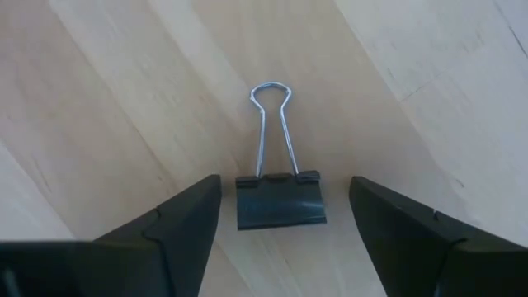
Left/right offset of the black binder clip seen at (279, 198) with respect to the end effector? left by 0.5 cm
